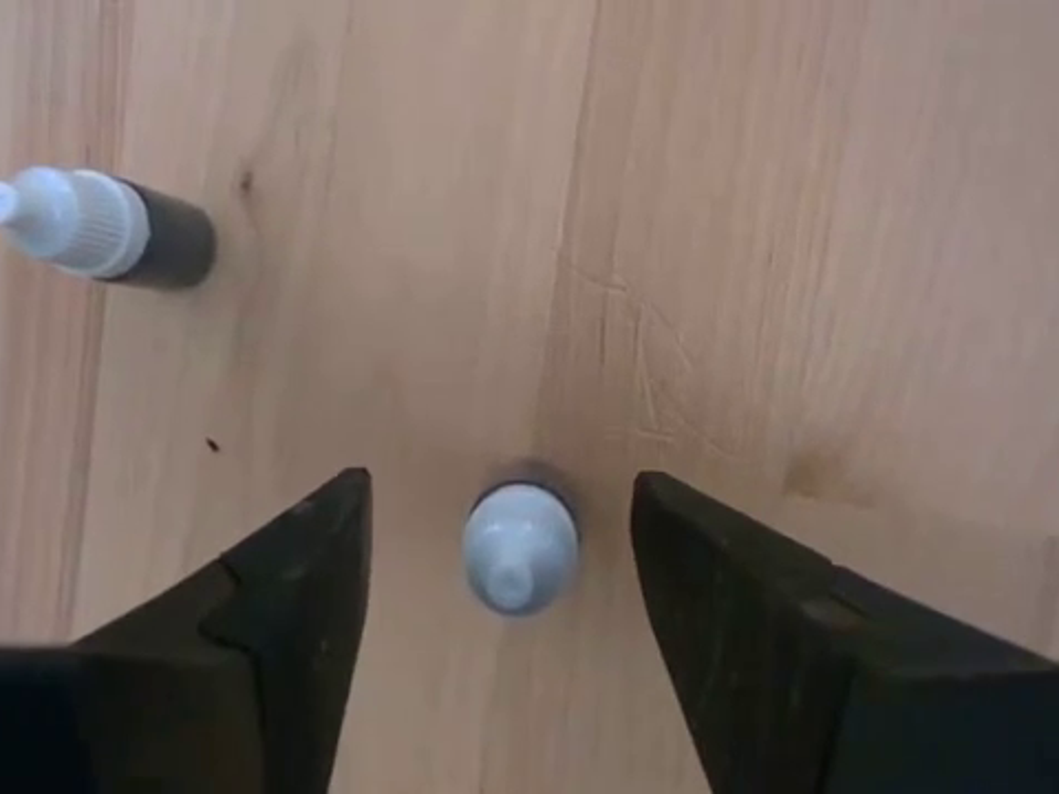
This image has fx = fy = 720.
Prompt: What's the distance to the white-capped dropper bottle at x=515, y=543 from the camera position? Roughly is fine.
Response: The white-capped dropper bottle at x=515, y=543 lies at roughly 10 cm from the camera.

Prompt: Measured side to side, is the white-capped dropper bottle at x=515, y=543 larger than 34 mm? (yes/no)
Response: no

